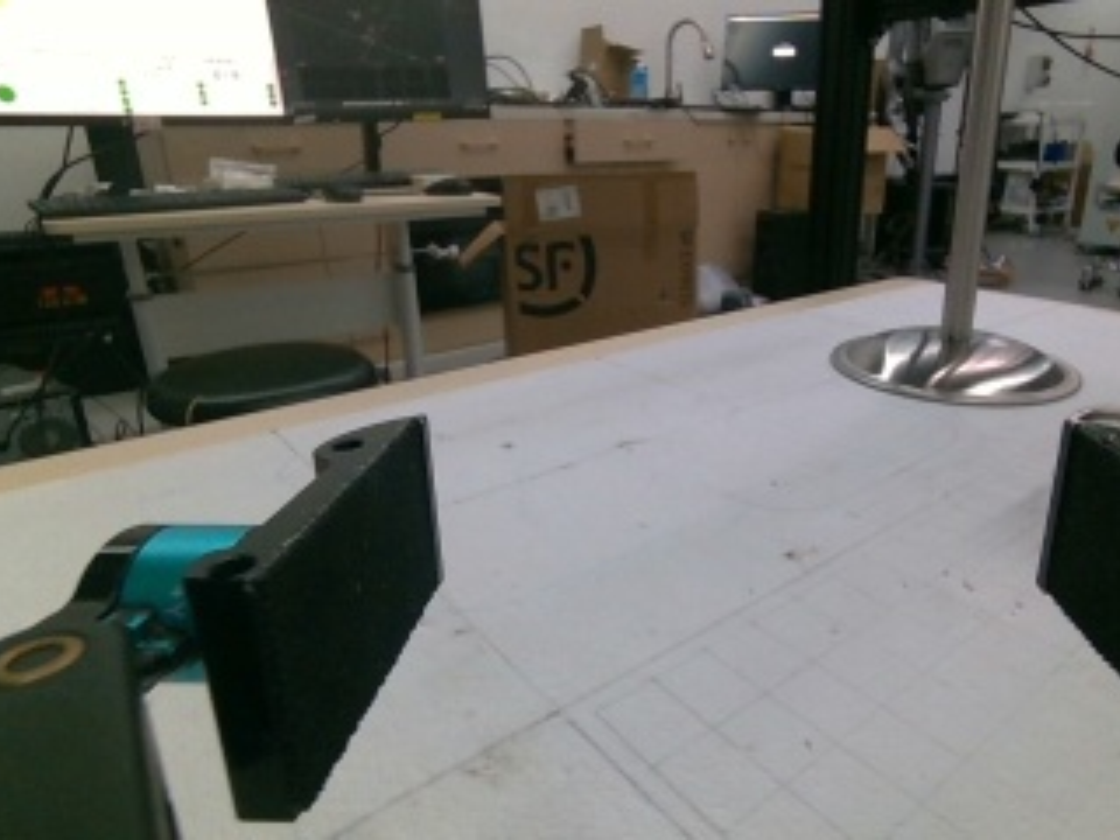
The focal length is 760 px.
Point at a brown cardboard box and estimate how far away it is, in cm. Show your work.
Pixel: (600, 229)
Opposite edges: (505, 262), (694, 262)
Span in pixels = 694 − 505 = 189 px
Physical span ≈ 49.7 cm
Distance from the camera = focal length × physical span / span in pixels = 760 × 49.7 / 189 = 199.9 cm
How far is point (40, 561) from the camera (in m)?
0.265
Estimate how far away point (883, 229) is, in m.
3.716
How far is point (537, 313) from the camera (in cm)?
197.3
